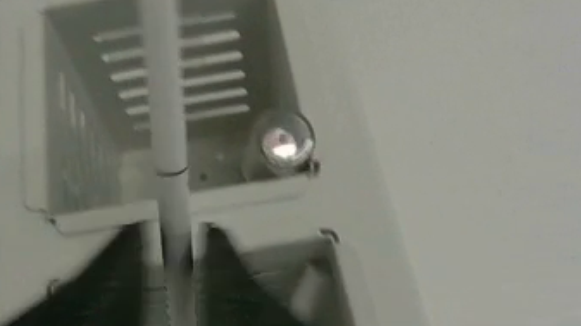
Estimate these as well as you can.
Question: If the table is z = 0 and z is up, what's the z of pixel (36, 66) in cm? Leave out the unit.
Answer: 12.9

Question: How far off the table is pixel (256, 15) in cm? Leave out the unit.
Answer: 10.7

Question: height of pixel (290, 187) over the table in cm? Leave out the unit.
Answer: 13.0

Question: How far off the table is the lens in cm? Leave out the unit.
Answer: 29.3

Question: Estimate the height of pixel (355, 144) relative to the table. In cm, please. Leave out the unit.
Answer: 12.7

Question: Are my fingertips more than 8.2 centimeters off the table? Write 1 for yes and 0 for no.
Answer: 1

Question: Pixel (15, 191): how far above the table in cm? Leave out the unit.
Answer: 13.0

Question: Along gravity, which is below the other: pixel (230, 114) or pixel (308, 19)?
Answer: pixel (230, 114)

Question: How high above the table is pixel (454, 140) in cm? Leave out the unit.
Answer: 0.0

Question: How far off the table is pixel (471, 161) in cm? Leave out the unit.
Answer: 0.0

